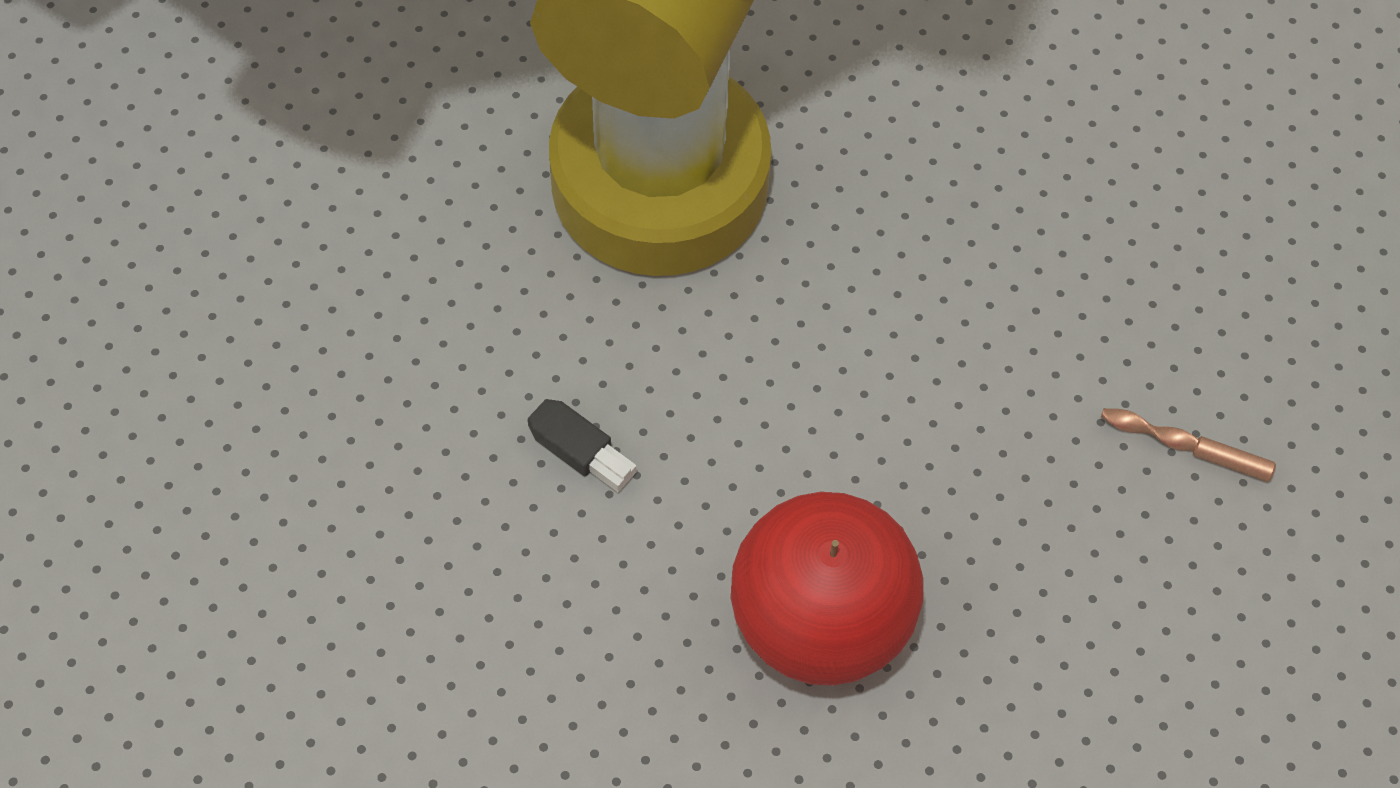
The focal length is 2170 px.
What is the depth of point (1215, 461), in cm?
87.6
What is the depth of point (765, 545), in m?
0.798
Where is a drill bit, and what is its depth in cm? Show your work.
Location: (1194, 444)
Endpoints: (1102, 412), (1273, 472)
Apparent size = √((1273 − 1102)² + (472 − 412)²) = 181 px
Real size ≈ 7.2 cm
Distance from the camera = focal length × real size ÷ apparent size = 2170 × 7.2 ÷ 181 = 86.3 cm
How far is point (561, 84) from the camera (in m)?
0.958
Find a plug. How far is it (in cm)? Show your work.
Location: (579, 443)
Endpoints: (535, 411), (628, 480)
Apparent size = √((628 − 535)² + (480 − 411)²) = 116 px
Real size ≈ 4.8 cm
Distance from the camera = focal length × real size ÷ apparent size = 2170 × 4.8 ÷ 116 = 89.8 cm
